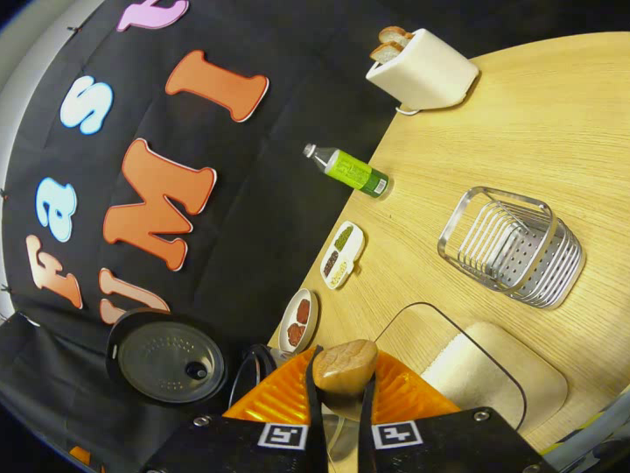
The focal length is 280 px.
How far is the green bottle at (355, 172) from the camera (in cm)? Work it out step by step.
Real size ≈ 19.1 cm
Edge pixels: (304, 147), (386, 188)
Size in the image = √((386 - 304)² + (188 - 147)²) = 92 px
Depth = focal length × real size / size in the image = 280 × 19.1 / 92 = 58.1 cm
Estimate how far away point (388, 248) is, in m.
0.508
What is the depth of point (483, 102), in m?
0.394
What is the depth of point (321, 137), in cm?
74.7
